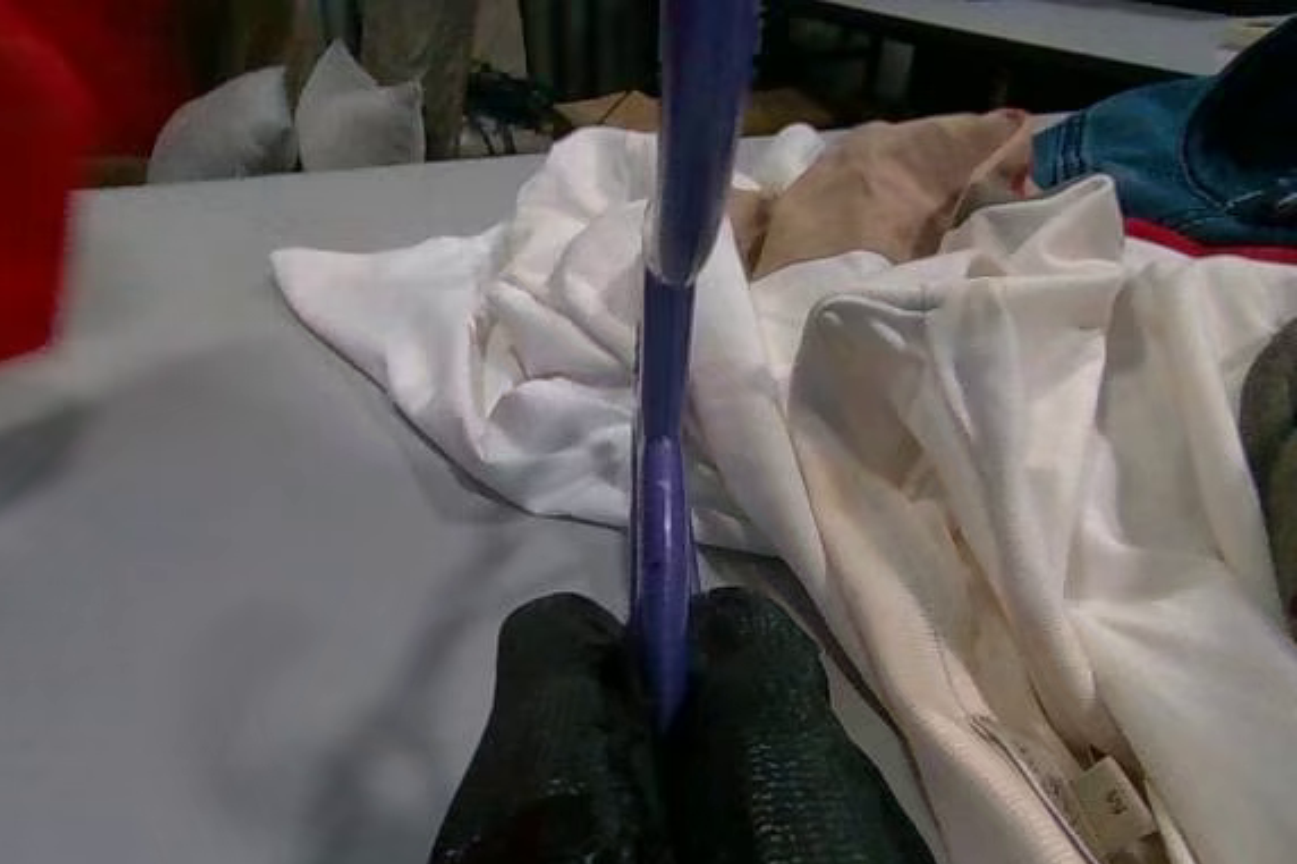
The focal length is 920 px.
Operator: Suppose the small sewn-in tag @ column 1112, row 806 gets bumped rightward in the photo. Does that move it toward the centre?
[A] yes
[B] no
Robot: [B] no
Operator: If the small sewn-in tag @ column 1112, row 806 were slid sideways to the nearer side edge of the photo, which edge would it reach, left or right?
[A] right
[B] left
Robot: [A] right
